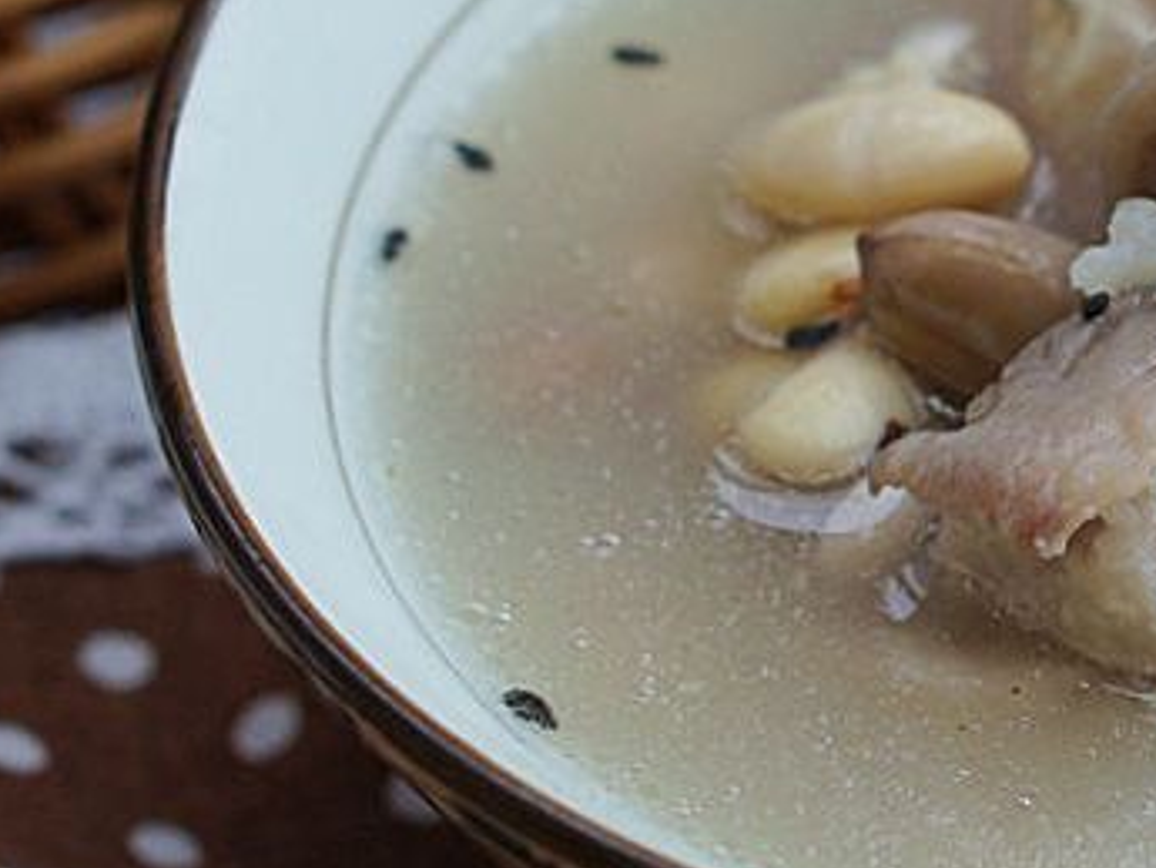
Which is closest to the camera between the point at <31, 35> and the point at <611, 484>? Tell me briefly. That's the point at <611, 484>.
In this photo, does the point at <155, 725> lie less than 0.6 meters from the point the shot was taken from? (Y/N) Y
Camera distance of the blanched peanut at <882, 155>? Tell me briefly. 0.316 meters, roughly.
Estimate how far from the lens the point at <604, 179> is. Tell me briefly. Its depth is about 0.331 meters.
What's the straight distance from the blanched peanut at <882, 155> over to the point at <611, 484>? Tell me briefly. Estimated: 0.025 meters.
